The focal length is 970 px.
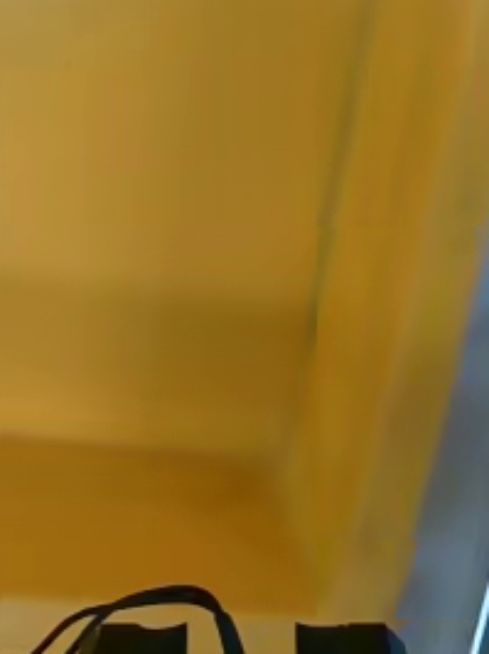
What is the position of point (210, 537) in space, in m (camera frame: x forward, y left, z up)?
(0.280, 0.010, -0.058)

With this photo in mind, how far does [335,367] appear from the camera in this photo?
0.891 ft

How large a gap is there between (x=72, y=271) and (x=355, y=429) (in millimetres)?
94

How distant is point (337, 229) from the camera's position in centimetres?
28.0

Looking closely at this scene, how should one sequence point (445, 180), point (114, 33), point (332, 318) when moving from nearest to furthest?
point (445, 180) < point (114, 33) < point (332, 318)

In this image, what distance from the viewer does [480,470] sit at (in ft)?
1.058

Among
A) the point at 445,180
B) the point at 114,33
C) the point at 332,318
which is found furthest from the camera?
the point at 332,318

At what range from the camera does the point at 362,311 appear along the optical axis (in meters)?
0.251

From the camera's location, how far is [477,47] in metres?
0.196

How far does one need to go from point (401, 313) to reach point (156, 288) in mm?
89

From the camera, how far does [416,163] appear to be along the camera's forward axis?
21.7 centimetres

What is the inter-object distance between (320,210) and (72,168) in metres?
0.072

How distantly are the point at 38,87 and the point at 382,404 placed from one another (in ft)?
0.406

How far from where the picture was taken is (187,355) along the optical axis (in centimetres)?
29.5

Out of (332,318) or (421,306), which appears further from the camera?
(332,318)

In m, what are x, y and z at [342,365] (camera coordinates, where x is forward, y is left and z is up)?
(0.263, -0.026, -0.010)

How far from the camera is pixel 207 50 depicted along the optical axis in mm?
256

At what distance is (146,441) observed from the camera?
306 mm

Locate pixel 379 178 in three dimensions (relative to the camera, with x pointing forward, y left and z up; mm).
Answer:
(246, -35, 38)

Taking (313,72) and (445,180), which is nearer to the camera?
(445,180)

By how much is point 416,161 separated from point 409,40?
0.115 feet

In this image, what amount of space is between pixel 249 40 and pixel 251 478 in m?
0.134
